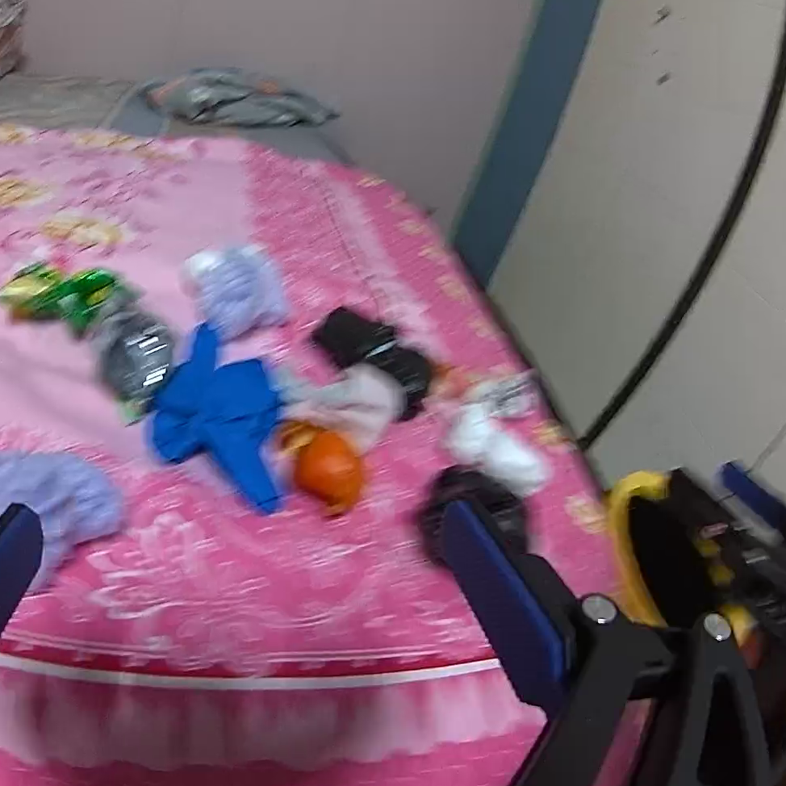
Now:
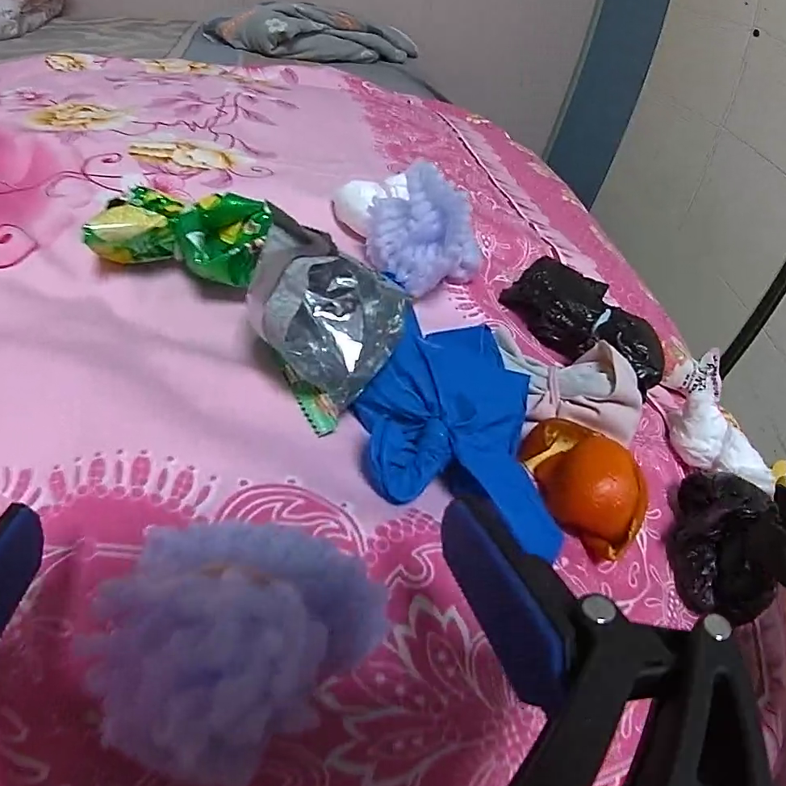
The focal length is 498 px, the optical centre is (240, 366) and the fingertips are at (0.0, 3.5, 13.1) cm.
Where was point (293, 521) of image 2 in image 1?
[94, 465]
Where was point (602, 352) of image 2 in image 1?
[347, 374]
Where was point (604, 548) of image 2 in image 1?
[337, 509]
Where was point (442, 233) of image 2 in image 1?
[247, 293]
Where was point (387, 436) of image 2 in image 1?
[159, 423]
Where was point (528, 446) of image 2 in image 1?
[280, 436]
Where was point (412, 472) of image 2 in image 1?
[172, 445]
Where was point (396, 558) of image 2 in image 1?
[153, 491]
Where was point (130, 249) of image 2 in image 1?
[28, 307]
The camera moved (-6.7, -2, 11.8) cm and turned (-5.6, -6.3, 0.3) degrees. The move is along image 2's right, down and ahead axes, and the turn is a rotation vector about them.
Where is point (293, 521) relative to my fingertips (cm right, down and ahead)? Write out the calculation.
Same point in image 1: (94, 465)
Lens distortion: too large to triangulate
Depth by eye: about 15.3 cm
Right of the camera: about 1.7 cm
Down from the camera: about 5.0 cm
From the fingertips = (right, down, depth) - fingertips = (1.7, 5.0, 15.3) - (0.0, 3.5, 13.1) = (1.7, 1.5, 2.2) cm
Between the fingers? no
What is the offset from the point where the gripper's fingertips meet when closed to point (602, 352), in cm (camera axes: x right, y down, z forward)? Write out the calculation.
Same point in image 1: (347, 374)
Lens distortion: too large to triangulate
Depth by eye: about 19.1 cm
Right of the camera: about 17.3 cm
Down from the camera: about -0.7 cm
From the fingertips = (right, down, depth) - fingertips = (17.3, -0.7, 19.1) - (0.0, 3.5, 13.1) = (17.3, -4.2, 6.0) cm
Between the fingers? no
